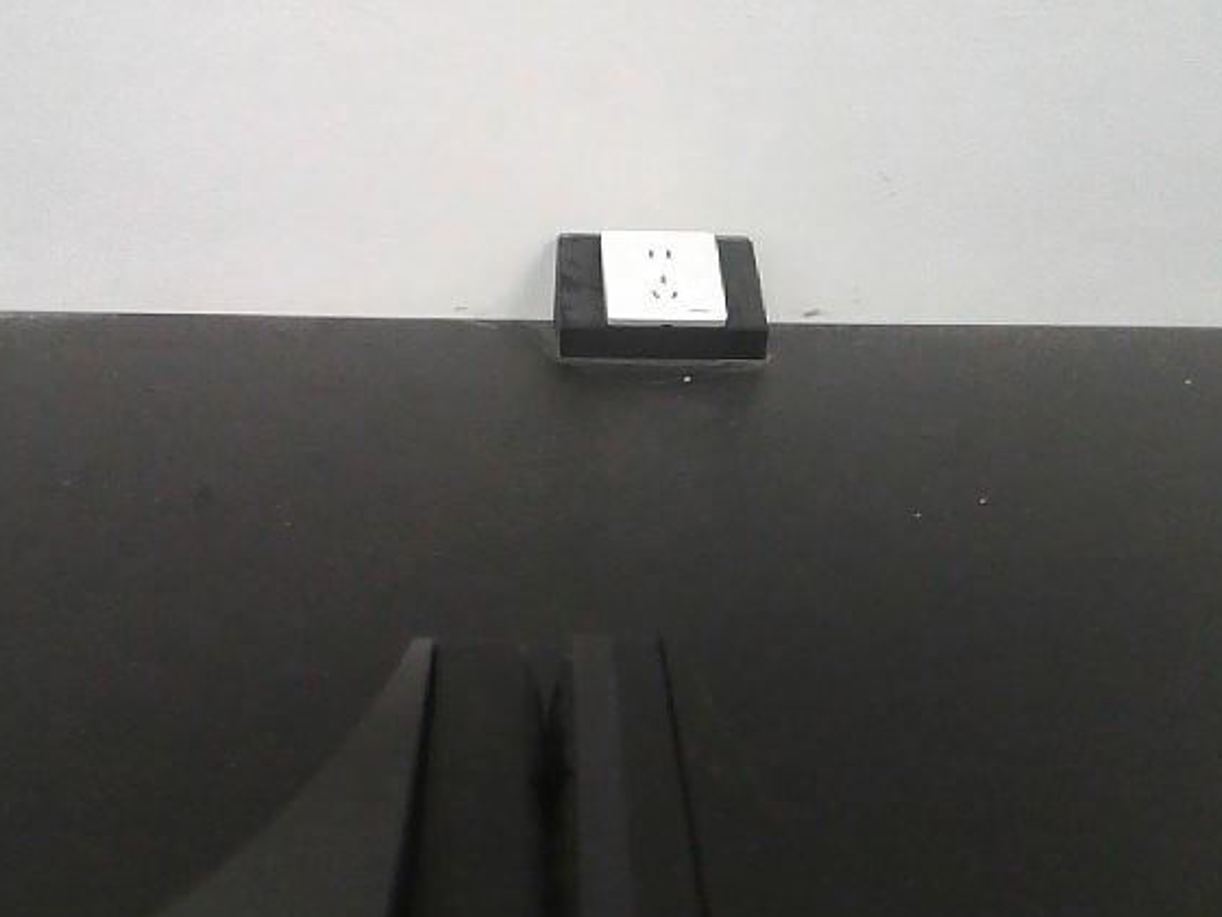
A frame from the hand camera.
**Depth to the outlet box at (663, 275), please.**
about 76.4 cm

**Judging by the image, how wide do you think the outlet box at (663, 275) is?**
about 8.4 cm

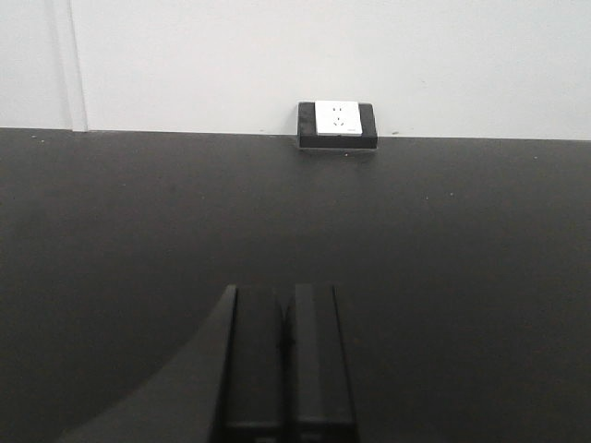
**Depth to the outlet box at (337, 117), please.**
about 85.8 cm

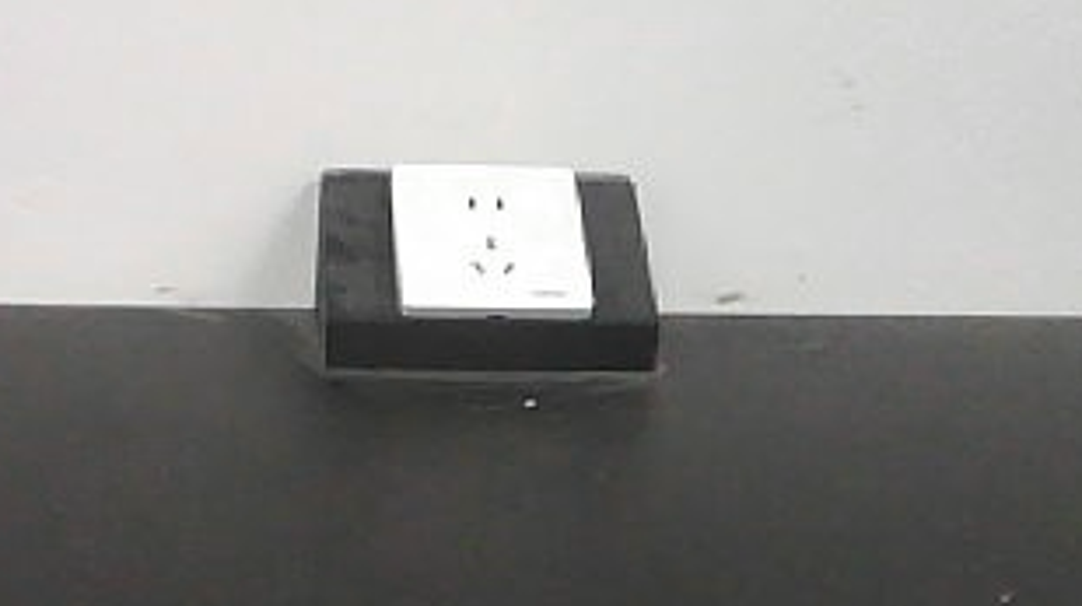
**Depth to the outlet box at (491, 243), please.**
about 76.2 cm

